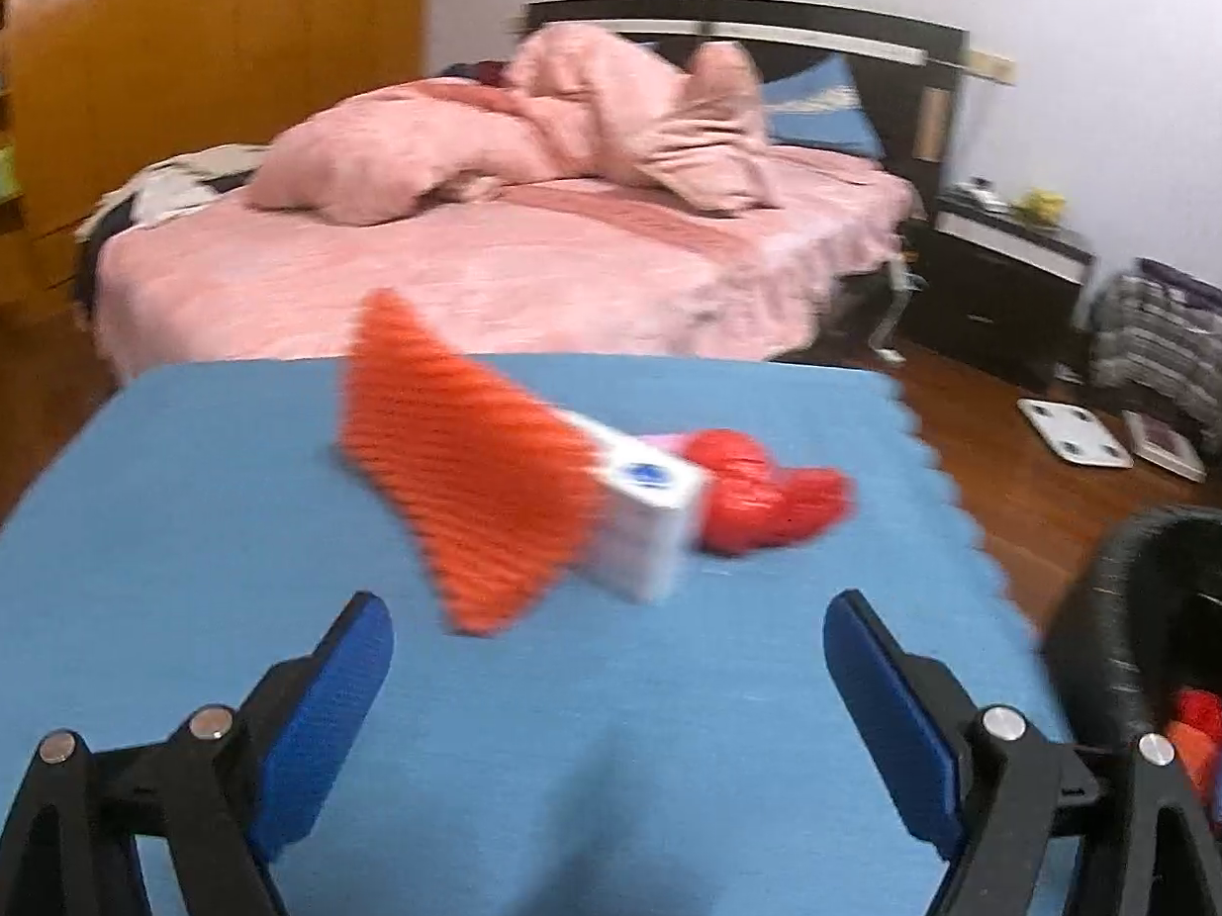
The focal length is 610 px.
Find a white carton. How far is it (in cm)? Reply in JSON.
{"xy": [651, 516], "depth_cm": 22.1}
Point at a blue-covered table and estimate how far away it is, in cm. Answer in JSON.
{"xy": [161, 635], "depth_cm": 20.5}
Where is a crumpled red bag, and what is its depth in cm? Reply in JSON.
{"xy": [755, 492], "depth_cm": 25.7}
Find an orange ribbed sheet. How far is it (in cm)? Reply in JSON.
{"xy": [468, 477], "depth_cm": 24.0}
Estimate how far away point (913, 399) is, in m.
1.45
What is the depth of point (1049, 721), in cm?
19.1
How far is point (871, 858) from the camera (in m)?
0.15
